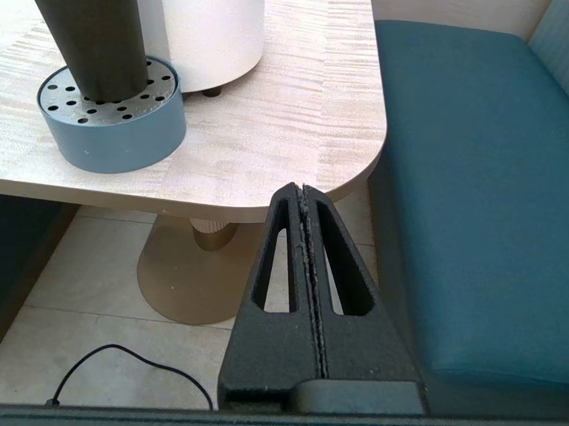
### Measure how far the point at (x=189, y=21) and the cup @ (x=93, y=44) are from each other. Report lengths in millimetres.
Around 99 millimetres.

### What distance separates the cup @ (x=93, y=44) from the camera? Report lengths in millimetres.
Around 277 millimetres.

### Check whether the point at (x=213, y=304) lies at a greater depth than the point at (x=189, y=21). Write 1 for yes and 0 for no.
1

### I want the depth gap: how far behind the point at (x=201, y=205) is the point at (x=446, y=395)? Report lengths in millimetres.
Around 299 millimetres.

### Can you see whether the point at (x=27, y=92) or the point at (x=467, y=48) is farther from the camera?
The point at (x=467, y=48).

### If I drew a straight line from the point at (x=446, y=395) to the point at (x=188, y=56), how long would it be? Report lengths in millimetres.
Around 611 millimetres.

